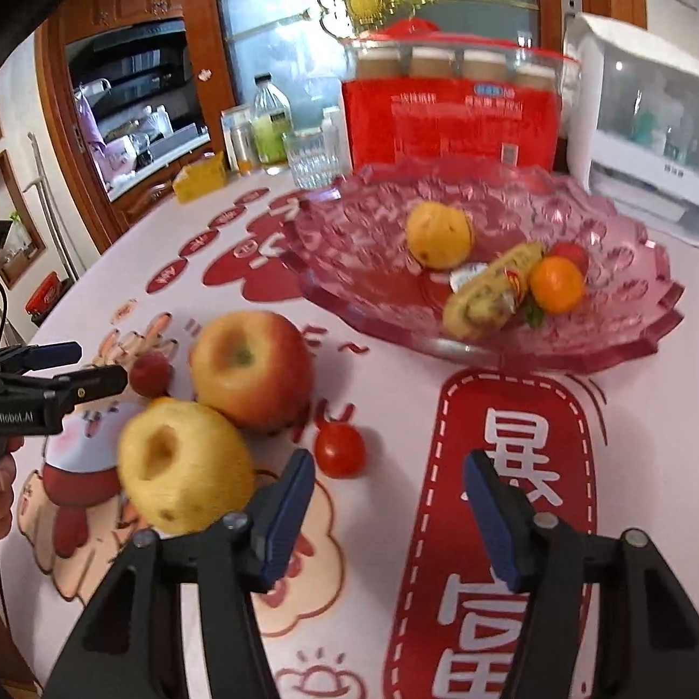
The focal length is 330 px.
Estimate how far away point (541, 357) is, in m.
0.12
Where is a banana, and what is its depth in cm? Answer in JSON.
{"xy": [490, 299], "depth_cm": 13.5}
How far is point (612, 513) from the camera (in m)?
0.14
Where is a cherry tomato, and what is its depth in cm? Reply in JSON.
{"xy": [340, 450], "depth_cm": 15.1}
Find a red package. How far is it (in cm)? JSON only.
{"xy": [450, 127], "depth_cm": 32.6}
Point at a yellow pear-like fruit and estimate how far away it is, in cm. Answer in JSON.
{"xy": [186, 465], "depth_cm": 11.2}
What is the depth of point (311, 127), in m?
0.48
